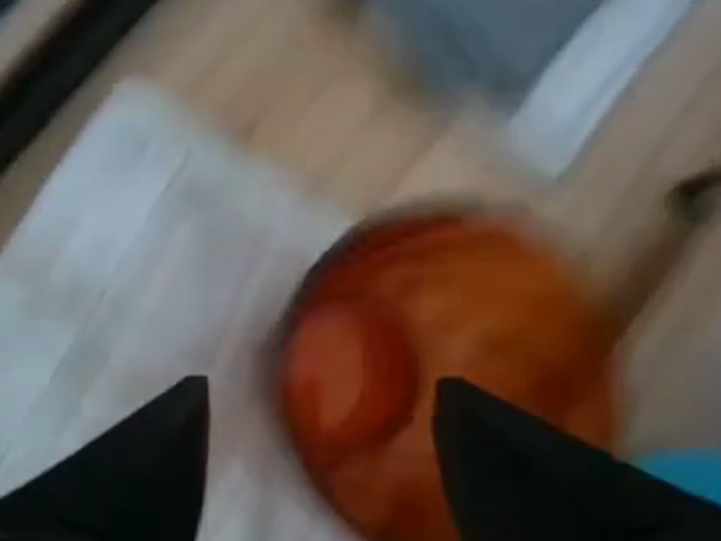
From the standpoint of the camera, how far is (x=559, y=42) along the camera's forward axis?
1.025 ft

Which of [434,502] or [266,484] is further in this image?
[266,484]

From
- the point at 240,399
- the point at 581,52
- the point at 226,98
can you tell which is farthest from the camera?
the point at 581,52

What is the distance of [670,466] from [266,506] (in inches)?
6.12

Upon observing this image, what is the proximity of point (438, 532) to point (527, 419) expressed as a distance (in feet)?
0.205

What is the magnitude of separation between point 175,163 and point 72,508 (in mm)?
198

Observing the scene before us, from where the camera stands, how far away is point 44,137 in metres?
0.251

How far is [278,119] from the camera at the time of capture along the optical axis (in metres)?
0.284

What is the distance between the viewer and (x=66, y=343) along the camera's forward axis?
0.212 metres

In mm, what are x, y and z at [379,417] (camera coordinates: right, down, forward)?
(4, 31, 136)

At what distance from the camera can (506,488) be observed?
8.3cm

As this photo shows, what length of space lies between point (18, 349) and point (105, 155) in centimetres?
8.0

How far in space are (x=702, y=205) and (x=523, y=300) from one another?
0.226m

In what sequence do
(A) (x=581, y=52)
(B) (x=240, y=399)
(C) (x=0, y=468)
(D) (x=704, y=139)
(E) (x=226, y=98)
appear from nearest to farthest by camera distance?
(C) (x=0, y=468)
(B) (x=240, y=399)
(E) (x=226, y=98)
(A) (x=581, y=52)
(D) (x=704, y=139)

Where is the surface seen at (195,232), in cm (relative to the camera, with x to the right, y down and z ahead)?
(-6.3, -1.4, 23.8)

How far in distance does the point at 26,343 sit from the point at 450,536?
156mm

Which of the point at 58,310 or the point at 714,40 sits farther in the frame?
the point at 714,40

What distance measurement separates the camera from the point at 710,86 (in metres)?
0.347

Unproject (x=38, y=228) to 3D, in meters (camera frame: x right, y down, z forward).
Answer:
(-0.119, -0.016, 0.224)

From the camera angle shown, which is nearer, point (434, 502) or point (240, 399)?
point (434, 502)

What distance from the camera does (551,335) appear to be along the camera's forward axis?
15.0 cm

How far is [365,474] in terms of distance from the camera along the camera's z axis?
0.454ft

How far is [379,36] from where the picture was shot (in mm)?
296
